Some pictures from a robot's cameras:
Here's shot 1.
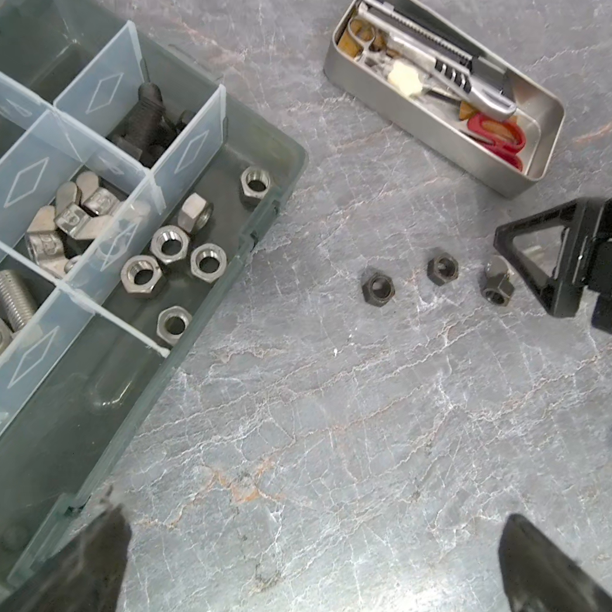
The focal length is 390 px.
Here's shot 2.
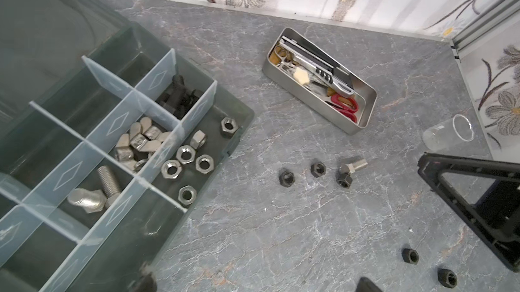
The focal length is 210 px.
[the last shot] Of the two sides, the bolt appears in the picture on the right.
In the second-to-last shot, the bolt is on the left.
